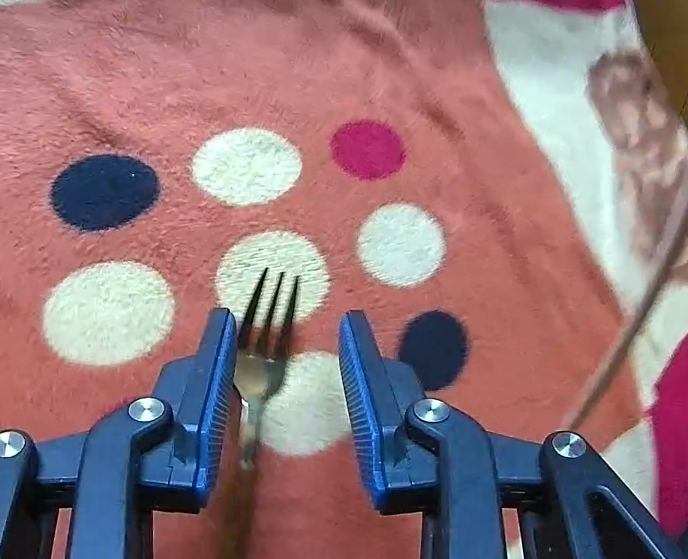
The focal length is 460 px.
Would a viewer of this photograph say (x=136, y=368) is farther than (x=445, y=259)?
No

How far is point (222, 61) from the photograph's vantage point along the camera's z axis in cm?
16.3

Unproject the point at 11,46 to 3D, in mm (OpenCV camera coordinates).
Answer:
(-123, -84, 123)

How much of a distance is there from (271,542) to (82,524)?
8.5cm

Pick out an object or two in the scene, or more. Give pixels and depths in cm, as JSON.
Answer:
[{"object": "fork", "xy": [263, 363], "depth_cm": 13.9}]

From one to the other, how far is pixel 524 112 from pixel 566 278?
0.322 ft

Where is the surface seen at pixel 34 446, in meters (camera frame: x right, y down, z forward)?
(-0.054, 0.033, 0.066)

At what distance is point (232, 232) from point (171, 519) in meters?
0.092

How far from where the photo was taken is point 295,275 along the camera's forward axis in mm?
152

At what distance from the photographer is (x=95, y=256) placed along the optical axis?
0.412 feet

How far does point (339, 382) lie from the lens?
0.147m

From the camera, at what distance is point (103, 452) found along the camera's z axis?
0.066 metres

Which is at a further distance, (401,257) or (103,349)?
(401,257)

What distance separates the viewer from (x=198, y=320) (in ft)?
0.440

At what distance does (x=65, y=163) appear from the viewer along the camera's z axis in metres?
0.128

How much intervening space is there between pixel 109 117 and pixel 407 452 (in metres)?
0.139

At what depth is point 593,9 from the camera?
302 millimetres

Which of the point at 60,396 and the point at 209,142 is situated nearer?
the point at 60,396
